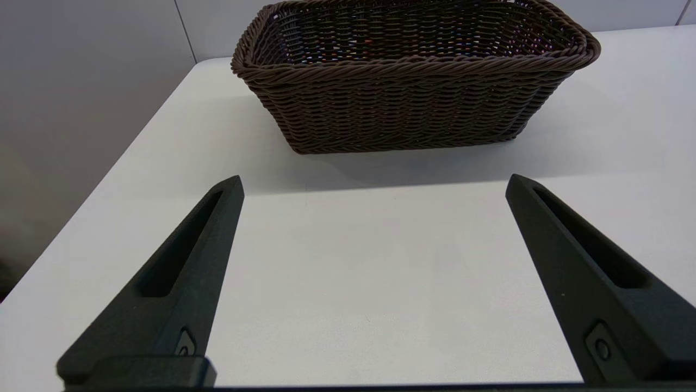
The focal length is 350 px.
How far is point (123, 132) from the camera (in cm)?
67.2
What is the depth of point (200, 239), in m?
0.088
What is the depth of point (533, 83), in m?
0.278
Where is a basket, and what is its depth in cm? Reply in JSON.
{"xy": [412, 92], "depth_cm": 28.3}
